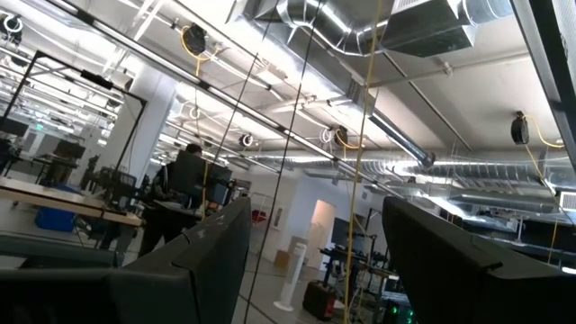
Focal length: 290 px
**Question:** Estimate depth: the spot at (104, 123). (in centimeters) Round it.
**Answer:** 372 centimeters

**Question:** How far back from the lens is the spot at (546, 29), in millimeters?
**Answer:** 1402 millimeters

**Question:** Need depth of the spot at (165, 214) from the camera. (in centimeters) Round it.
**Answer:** 267 centimeters

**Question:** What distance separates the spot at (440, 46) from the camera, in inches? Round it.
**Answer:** 80 inches

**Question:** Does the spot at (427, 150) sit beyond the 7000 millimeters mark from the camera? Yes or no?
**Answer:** No

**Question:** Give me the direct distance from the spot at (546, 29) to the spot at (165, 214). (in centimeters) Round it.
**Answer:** 293 centimeters

